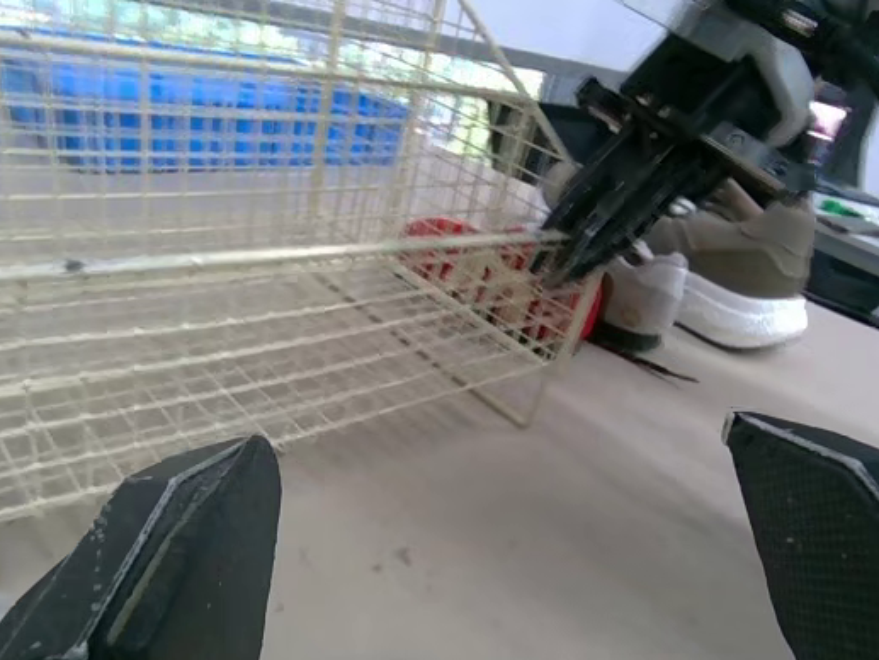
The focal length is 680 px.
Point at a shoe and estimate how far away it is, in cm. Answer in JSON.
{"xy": [745, 301], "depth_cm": 49.7}
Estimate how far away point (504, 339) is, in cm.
35.8
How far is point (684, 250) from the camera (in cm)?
50.8
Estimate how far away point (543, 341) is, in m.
0.357
